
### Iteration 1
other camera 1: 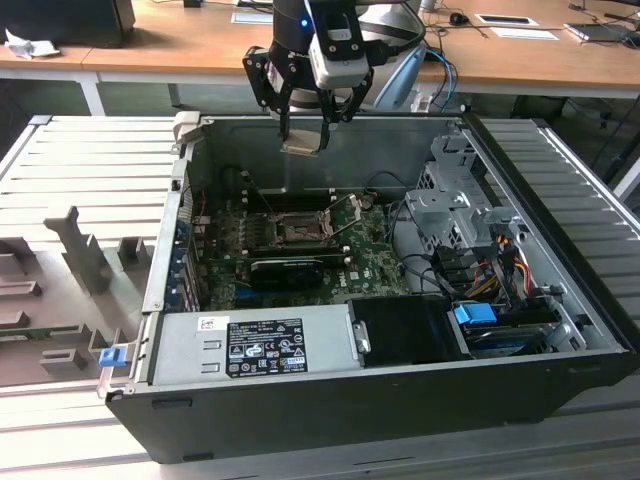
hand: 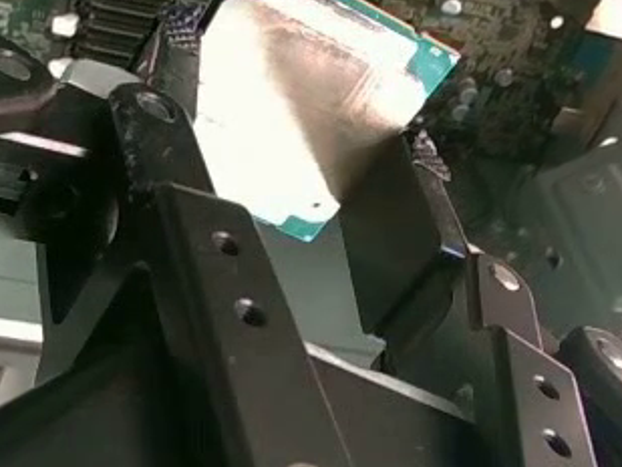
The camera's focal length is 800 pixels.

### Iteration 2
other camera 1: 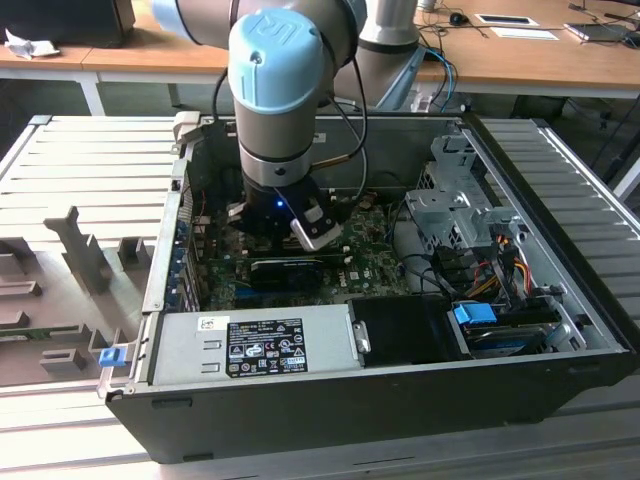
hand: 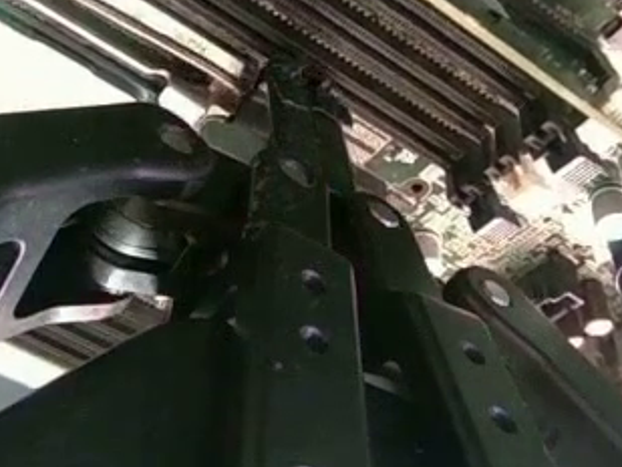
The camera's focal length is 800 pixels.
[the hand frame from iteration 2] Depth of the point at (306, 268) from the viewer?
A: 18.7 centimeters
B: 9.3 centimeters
B
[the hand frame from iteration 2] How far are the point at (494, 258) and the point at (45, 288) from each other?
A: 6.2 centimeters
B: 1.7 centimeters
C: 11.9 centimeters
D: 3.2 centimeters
C
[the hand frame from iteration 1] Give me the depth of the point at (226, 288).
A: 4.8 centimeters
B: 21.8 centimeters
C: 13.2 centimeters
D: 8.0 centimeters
D
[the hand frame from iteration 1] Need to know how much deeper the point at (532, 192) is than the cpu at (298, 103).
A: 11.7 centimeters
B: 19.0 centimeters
B
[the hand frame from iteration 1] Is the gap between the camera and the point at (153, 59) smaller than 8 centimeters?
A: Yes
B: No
B
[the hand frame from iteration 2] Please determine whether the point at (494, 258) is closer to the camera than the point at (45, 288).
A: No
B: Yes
A
